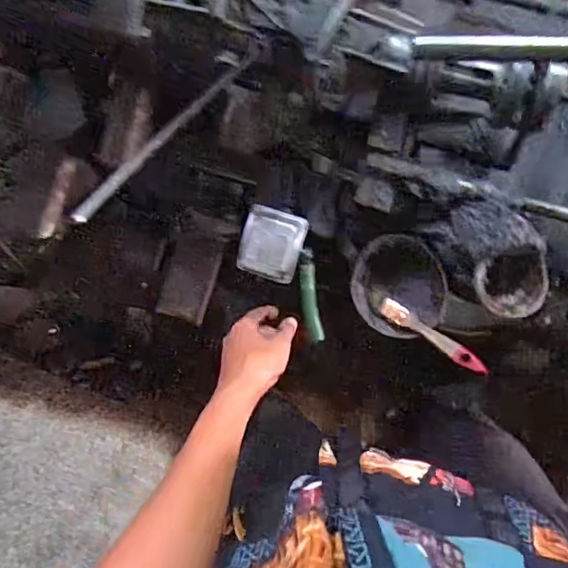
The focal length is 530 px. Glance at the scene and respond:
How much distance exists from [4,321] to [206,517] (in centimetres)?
101.6

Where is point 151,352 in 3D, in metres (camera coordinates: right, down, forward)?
(-0.338, 0.175, 1.360)

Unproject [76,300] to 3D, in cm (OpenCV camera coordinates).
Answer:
(-50.9, 4.0, 130.5)

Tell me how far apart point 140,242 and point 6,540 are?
722 millimetres

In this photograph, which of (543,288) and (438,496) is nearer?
(438,496)

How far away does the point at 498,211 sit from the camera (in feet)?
1.892

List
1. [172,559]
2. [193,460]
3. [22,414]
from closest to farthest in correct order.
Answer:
[172,559]
[193,460]
[22,414]

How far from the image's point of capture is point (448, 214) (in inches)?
23.50

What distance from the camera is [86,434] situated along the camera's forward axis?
116.9 centimetres

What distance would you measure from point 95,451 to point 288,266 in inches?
27.96

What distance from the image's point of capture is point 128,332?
4.436ft

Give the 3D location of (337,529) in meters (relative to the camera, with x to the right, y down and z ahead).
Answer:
(0.034, 0.158, 0.343)

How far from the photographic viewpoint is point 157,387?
1.348 meters

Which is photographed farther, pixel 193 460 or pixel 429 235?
pixel 429 235

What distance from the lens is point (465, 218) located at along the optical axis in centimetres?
59.2

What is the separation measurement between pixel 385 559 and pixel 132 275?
1135 mm

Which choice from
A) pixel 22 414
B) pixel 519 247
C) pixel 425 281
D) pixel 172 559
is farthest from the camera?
pixel 22 414

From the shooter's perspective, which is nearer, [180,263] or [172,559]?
[172,559]

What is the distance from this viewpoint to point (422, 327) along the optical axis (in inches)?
25.69

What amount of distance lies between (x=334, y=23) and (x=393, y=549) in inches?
18.03

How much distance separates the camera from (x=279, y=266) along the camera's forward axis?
0.672m

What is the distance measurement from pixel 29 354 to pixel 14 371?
0.173 feet

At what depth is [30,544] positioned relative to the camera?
78.6cm
